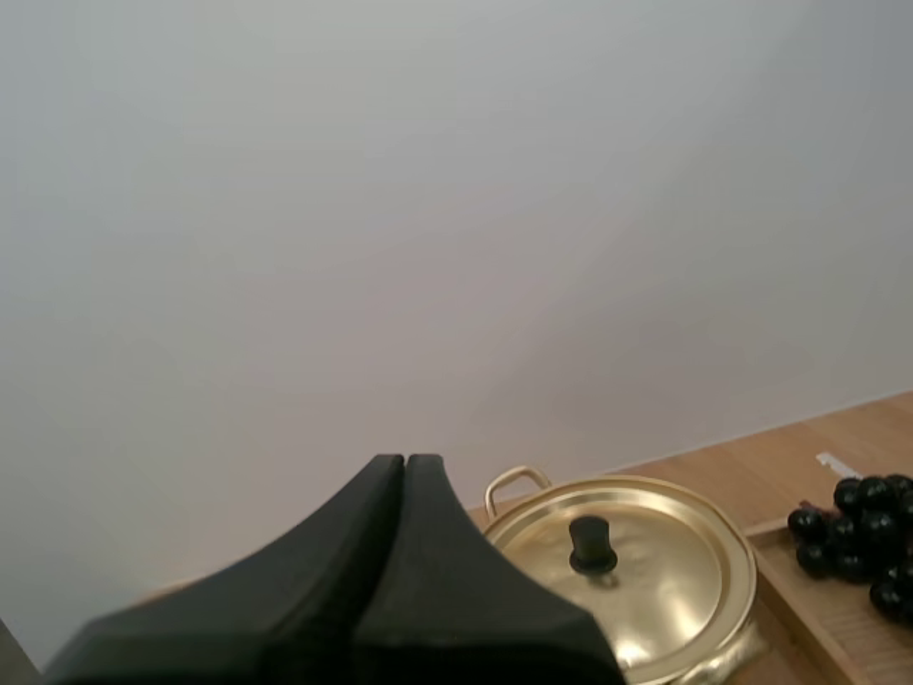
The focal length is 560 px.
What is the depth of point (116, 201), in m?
0.43
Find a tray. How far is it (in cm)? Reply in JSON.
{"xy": [838, 631], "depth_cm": 32.9}
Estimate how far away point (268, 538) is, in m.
0.54
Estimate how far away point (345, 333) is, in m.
0.48
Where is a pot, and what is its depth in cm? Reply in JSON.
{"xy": [642, 552], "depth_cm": 34.1}
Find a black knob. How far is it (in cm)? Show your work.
Location: (594, 557)
Edges: (593, 517), (593, 574)
Size in pixels = 574 − 517 = 57 px
Actual size ≈ 3.2 cm
Distance = focal length × actual size / size in pixels = 560 × 3.2 / 57 = 31.4 cm
